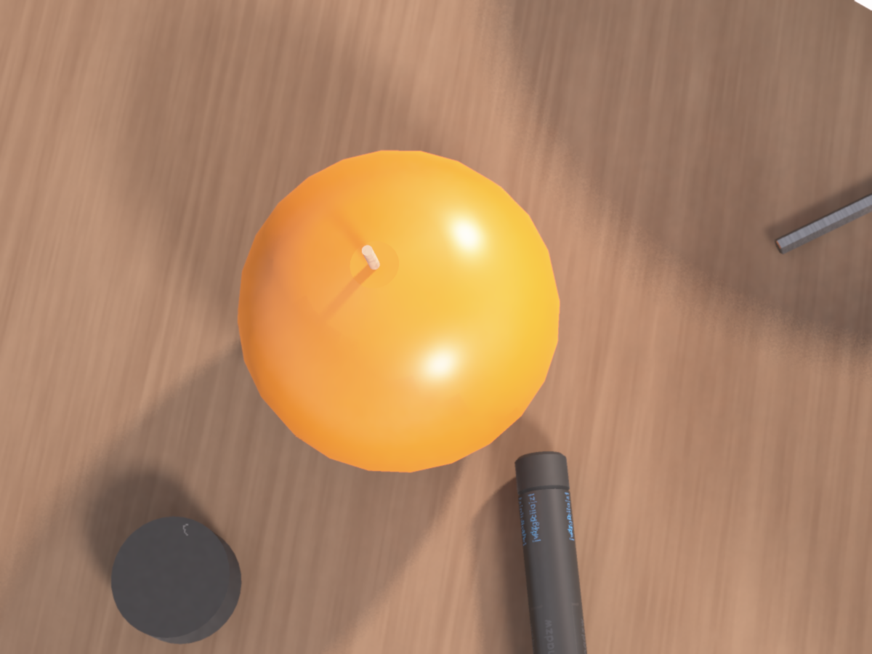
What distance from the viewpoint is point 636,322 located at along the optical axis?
489 mm

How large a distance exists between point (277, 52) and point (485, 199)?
4.55 inches

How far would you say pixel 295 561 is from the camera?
48.3 centimetres

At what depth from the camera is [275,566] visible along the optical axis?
19.03 inches

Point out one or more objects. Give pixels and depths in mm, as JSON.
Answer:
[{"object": "cap", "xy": [176, 580], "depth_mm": 472}]

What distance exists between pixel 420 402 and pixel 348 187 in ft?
0.181

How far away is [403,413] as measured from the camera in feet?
1.403

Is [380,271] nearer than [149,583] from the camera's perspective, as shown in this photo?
Yes

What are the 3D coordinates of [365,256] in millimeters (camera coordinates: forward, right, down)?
(415, -16, -16)

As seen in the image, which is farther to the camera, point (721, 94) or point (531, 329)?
point (721, 94)

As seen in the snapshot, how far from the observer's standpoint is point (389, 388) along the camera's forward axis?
0.424 m

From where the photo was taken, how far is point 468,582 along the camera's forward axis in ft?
1.559

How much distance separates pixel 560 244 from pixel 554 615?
104mm

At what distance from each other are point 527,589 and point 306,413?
0.076 meters

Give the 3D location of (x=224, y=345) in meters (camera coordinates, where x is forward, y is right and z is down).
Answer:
(0.503, -0.059, 0.005)

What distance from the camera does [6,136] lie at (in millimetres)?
531

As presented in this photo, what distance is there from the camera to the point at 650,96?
50.8cm

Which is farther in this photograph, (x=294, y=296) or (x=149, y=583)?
(x=149, y=583)
